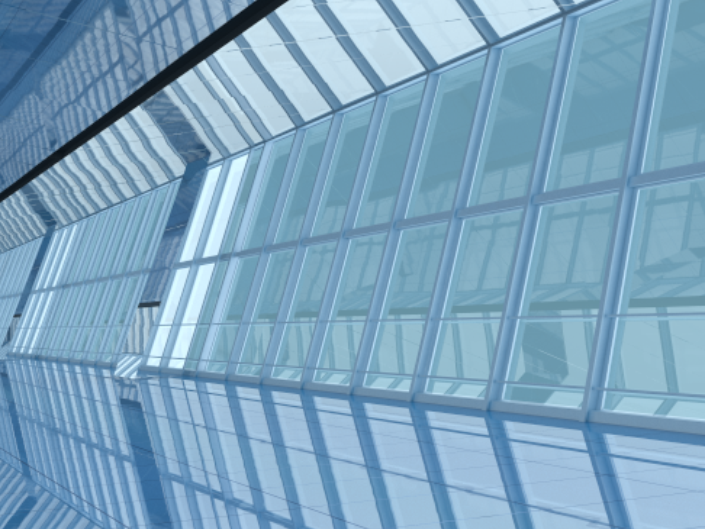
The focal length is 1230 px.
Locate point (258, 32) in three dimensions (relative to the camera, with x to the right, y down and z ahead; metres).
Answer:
(-0.91, -2.15, 11.67)

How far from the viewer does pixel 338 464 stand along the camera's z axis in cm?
977

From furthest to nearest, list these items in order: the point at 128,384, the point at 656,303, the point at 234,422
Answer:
1. the point at 656,303
2. the point at 128,384
3. the point at 234,422

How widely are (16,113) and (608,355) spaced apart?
8934 millimetres

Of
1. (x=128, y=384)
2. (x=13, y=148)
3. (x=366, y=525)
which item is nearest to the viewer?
(x=366, y=525)

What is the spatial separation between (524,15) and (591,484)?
24.2 ft

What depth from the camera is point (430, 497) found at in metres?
7.86

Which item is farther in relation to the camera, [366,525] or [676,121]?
[676,121]

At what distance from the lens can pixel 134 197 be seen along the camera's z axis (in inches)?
1472

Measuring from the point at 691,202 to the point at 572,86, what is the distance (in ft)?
20.1

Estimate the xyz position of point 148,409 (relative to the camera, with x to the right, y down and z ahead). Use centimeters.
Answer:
(-247, 165, 1660)

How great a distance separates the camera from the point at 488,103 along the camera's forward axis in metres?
16.5

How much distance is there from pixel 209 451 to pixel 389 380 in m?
25.4

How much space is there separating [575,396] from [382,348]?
705 cm

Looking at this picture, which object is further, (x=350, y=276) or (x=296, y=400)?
(x=350, y=276)

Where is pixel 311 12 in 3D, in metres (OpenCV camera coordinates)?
(-0.40, -2.23, 11.08)

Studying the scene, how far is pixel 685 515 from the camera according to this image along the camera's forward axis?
6790 millimetres

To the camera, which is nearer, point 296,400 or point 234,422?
point 234,422

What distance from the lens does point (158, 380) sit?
79.7 ft

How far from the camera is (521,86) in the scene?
41.6 metres

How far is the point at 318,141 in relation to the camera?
41.9 m

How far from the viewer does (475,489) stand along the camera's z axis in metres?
8.13

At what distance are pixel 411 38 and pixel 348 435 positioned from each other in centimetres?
466
